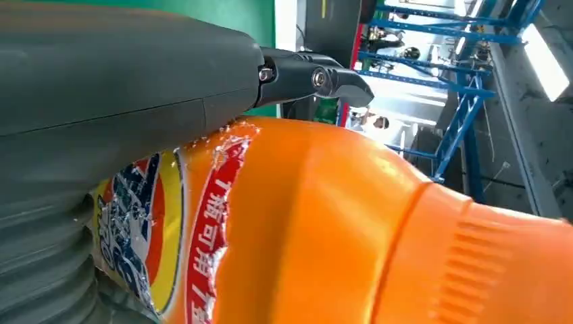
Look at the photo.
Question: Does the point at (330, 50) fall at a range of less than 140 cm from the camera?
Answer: yep

